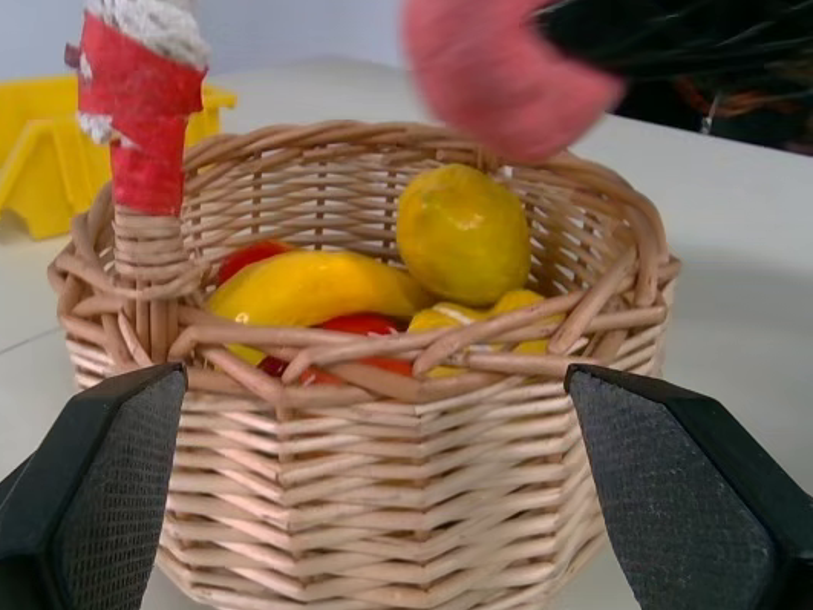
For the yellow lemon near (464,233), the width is 0.053 m.
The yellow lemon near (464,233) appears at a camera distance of 0.235 m.
